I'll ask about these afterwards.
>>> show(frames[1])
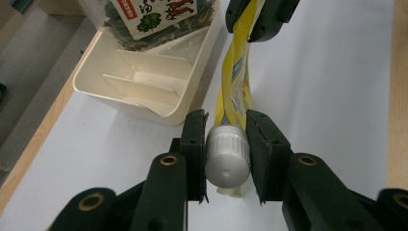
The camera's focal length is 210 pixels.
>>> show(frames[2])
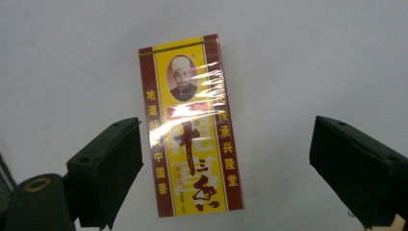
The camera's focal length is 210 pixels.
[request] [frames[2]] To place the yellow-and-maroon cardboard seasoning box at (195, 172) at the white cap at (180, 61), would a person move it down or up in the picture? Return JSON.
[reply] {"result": "up"}
